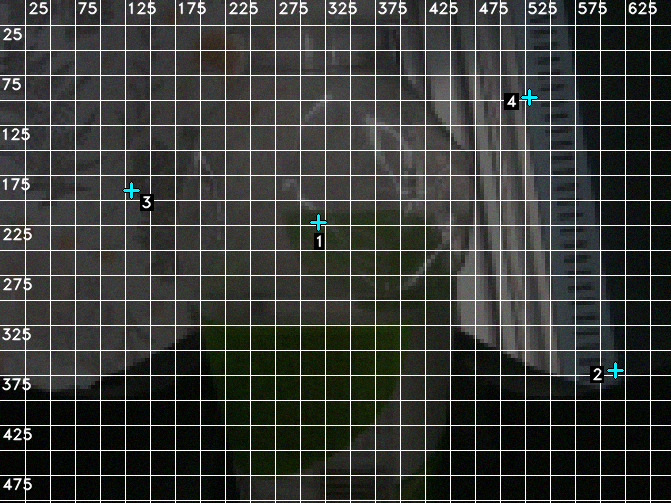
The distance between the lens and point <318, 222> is 2.8 inches.
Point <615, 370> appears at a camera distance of 12.0 inches.
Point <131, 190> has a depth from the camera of 13.4 inches.
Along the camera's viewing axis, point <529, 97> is 12.5 inches out.
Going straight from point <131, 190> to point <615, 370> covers 16.0 inches.
